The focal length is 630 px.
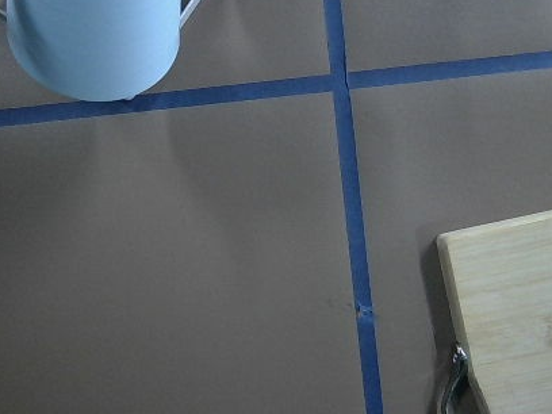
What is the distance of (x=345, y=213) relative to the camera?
36.8cm

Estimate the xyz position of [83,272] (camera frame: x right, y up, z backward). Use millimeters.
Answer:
(-111, -38, -359)

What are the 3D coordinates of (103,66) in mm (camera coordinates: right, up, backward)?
(-68, 55, -243)

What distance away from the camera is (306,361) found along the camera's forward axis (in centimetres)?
36.9

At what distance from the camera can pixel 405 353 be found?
1.223 feet

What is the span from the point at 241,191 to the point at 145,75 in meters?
0.120

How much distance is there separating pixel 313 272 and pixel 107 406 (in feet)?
0.465

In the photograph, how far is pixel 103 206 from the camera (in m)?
0.359

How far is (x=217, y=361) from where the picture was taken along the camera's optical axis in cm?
36.6

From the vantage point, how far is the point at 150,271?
362 mm

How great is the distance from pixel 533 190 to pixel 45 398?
1.004 ft

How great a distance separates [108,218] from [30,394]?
0.111 m

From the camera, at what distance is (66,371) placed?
1.182 feet

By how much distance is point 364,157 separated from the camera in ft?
1.206

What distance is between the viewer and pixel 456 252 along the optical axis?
36.0 centimetres

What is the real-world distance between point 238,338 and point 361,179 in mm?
116

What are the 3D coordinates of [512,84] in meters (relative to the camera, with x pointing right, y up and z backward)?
(0.136, 0.071, -0.371)
